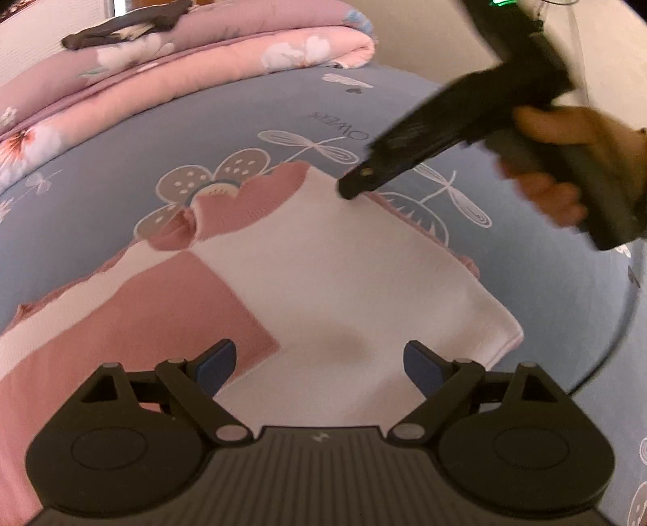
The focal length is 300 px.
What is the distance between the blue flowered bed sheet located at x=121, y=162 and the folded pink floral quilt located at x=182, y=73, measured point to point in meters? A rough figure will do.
Approximately 0.28 m
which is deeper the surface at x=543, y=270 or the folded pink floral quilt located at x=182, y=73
The folded pink floral quilt located at x=182, y=73
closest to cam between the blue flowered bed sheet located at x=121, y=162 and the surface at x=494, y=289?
The surface at x=494, y=289
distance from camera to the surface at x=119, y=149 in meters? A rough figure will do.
Approximately 0.38 m
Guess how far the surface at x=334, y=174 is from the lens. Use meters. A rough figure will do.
Approximately 0.33 m
